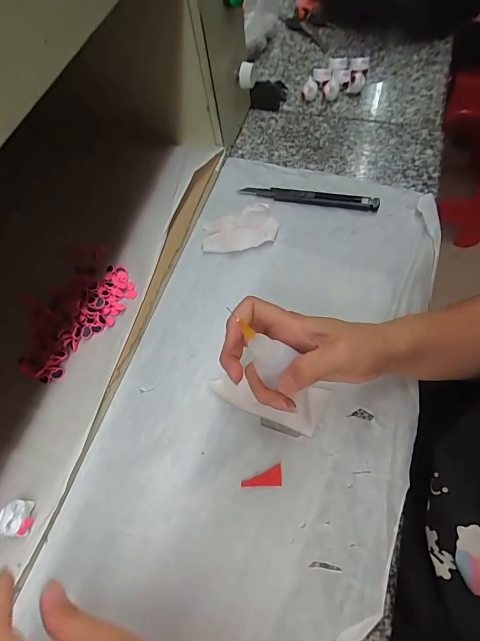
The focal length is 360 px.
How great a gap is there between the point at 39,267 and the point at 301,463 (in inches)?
18.21

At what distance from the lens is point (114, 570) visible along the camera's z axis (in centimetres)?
27.3

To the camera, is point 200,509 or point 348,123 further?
point 348,123

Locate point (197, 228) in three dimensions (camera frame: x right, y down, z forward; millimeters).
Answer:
(-48, -104, 408)

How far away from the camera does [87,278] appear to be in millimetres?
381

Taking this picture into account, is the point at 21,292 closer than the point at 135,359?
No

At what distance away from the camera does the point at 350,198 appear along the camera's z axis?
0.413 metres

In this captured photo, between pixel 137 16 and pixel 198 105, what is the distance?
93 mm

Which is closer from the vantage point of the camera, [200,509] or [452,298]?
[200,509]

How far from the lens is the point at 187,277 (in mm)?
388

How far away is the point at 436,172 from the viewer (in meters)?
0.428

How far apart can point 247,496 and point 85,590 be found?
0.141 metres

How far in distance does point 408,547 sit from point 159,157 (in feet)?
1.664

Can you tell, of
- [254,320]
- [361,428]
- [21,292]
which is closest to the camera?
[254,320]

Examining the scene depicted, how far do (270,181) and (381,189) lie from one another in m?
0.129

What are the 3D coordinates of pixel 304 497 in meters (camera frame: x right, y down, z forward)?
(0.051, 0.141, 0.282)

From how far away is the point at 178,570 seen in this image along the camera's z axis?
0.887 ft

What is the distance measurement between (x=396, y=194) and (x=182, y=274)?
26.1 centimetres

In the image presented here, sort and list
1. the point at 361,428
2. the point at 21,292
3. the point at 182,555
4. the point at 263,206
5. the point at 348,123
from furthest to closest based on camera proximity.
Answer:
the point at 21,292 → the point at 348,123 → the point at 263,206 → the point at 361,428 → the point at 182,555

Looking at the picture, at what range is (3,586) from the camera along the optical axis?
0.186 metres

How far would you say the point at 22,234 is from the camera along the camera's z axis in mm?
498

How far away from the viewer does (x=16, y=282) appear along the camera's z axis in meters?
0.533

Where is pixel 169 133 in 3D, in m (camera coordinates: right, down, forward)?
(-0.087, -0.231, 0.448)
